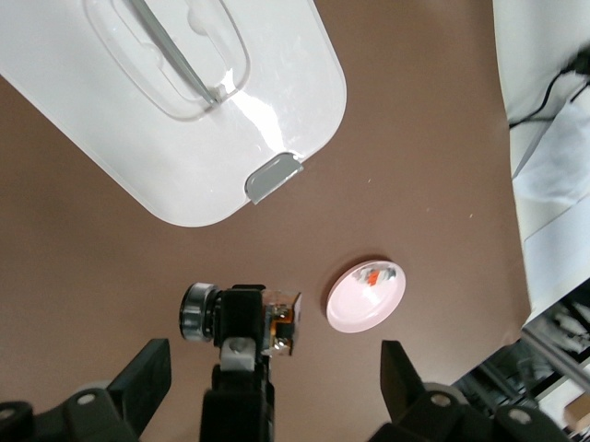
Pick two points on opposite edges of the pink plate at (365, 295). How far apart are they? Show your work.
Physical span ≈ 18.6 cm
Opposite edges: (333, 327), (396, 264)
Span in pixels = √((396 − 333)² + (327 − 264)²) = 89 px
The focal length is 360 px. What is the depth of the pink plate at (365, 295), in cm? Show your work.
Depth = focal length × physical span ÷ span in pixels = 360 × 18.6 ÷ 89 = 75.2 cm
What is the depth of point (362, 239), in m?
0.68
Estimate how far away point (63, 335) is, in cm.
54.4
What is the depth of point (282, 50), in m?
0.32
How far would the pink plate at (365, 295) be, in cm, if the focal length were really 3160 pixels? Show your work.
Depth = focal length × physical span ÷ span in pixels = 3160 × 18.6 ÷ 89 = 660.4 cm
